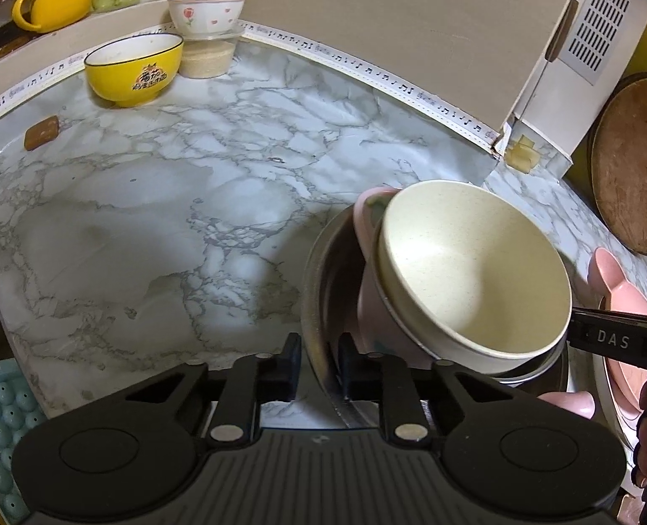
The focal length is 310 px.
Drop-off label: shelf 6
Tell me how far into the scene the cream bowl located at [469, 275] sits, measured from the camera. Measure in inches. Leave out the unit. 7.0
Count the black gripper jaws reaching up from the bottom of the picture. Two
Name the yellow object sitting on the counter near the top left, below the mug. A yellow bowl
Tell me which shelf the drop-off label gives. The label gives shelf 6.
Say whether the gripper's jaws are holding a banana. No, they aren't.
